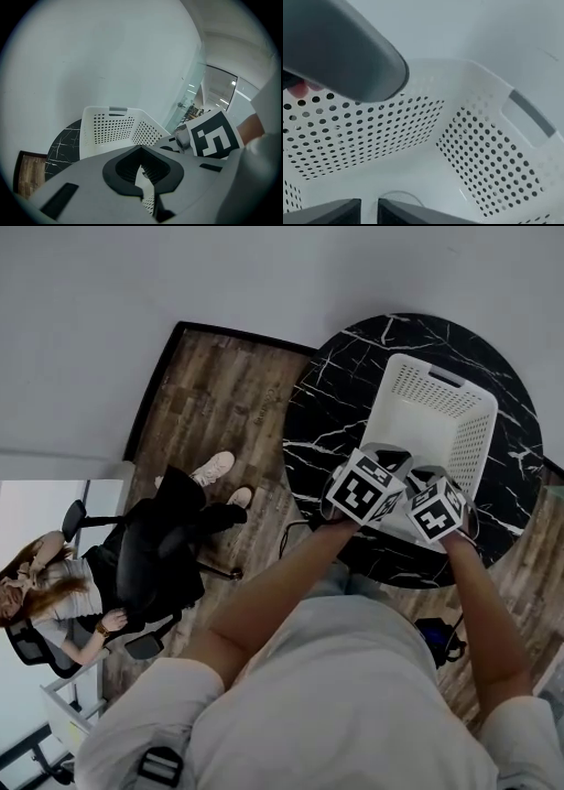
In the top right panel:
Query: is the basket @ (488, 165) closer than 100 mm to the camera
[1] No
[2] Yes
Result: 1
Query: What is the Euclidean distance between the spot at pixel (471, 175) and the spot at pixel (390, 112)?
[1] 377 mm
[2] 55 mm
[3] 105 mm
[4] 199 mm
Result: 4
Query: From the camera's point of view, which is nearer: the spot at pixel (390, 112) or the spot at pixel (427, 153)?
[1] the spot at pixel (390, 112)
[2] the spot at pixel (427, 153)
Result: 1
Query: Relative to the camera, is the spot at pixel (311, 170) nearer than the spot at pixel (494, 171)?
[1] Yes
[2] No
Result: 1
Query: Say how far the basket @ (488, 165) is from the spot at pixel (468, 80).
[1] 219 mm
[2] 97 mm
[3] 146 mm
Result: 3
Query: 700 mm — is the spot at pixel (471, 175) closer than that to the camera?
[1] Yes
[2] No
Result: 1
Query: How far does the spot at pixel (468, 80) lie from the point of view of this shot?
[1] 398 mm
[2] 248 mm
Result: 2
